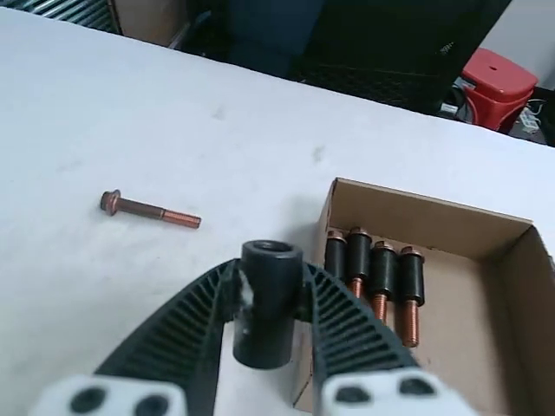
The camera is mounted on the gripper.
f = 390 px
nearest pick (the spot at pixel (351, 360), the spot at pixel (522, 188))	spot at pixel (351, 360)
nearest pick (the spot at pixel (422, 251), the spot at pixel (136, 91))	spot at pixel (422, 251)
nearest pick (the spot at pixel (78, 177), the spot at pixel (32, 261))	spot at pixel (32, 261)
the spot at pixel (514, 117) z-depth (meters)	1.18
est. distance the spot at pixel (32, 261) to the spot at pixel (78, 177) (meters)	0.08
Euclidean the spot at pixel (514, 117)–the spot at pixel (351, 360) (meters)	1.32
